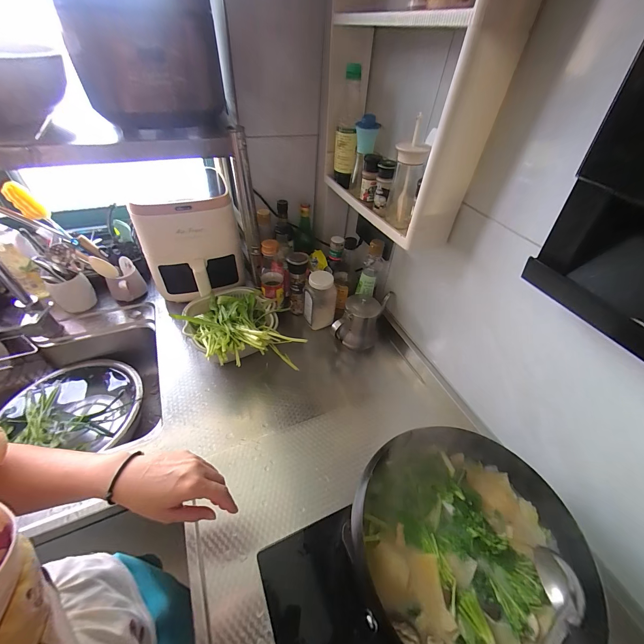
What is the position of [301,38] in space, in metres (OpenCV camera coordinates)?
(-0.043, -0.597, 0.610)

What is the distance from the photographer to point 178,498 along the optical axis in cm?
32.8

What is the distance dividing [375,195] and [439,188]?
0.16 meters

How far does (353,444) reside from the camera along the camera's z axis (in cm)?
60.3

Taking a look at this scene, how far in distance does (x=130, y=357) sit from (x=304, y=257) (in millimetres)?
563

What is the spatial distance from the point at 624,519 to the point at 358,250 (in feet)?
2.41

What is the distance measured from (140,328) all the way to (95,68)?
1.824 feet

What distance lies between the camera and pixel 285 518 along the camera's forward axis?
50.4 cm

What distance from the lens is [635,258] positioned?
330 mm

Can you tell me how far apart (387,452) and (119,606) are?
403mm

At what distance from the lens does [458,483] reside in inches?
17.91

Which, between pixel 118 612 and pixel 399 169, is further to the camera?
pixel 399 169

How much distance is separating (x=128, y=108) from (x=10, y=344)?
0.67 meters

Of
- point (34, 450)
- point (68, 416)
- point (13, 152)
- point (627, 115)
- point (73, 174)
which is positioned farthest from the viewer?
point (627, 115)

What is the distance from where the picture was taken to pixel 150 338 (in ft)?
2.63

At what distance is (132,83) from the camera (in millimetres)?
464

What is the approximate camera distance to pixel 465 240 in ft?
1.77

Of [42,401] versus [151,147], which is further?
[42,401]

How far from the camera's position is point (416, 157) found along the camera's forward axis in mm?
503

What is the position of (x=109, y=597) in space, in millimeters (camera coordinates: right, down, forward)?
(-263, 342, 360)

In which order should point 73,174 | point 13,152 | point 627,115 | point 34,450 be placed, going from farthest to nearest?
1. point 627,115
2. point 73,174
3. point 13,152
4. point 34,450

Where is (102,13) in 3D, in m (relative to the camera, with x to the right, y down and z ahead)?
(-0.311, -0.438, 0.412)
